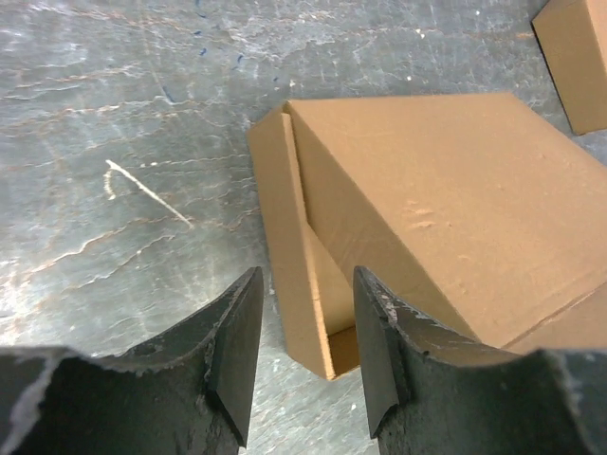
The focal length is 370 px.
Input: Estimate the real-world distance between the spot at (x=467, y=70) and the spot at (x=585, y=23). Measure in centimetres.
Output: 17.3 cm
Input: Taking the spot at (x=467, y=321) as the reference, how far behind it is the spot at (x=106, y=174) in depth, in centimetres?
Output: 8.0 cm
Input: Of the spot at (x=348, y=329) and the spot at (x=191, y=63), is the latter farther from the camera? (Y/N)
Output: N
